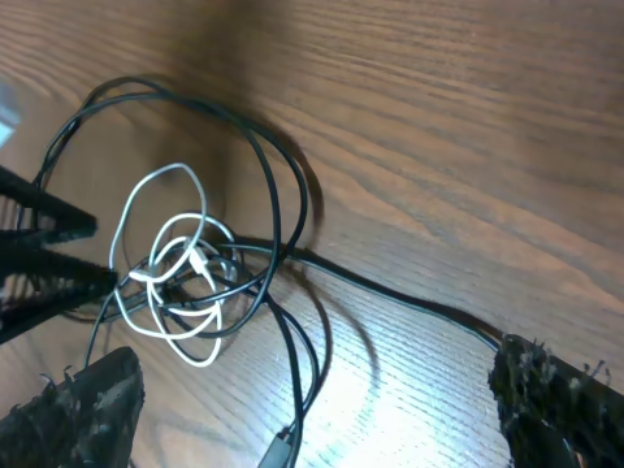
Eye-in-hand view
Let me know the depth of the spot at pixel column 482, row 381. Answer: Along the camera's viewing axis, the spot at pixel column 482, row 381 is 0.229 m out.
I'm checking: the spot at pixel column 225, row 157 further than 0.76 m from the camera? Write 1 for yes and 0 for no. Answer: 0
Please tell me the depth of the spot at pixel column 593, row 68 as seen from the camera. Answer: From where the picture was taken, the spot at pixel column 593, row 68 is about 0.214 m away.
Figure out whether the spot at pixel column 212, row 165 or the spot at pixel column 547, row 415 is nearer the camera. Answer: Looking at the spot at pixel column 547, row 415 and the spot at pixel column 212, row 165, what sits nearer the lens is the spot at pixel column 547, row 415.
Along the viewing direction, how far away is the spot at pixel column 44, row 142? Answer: The distance between the lens and the spot at pixel column 44, row 142 is 0.421 m.
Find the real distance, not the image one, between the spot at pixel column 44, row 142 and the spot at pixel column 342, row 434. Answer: distance from the spot at pixel column 44, row 142 to the spot at pixel column 342, row 434 is roughly 0.397 m
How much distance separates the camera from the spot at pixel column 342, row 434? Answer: Seen from the camera, the spot at pixel column 342, row 434 lies at a depth of 0.263 m.
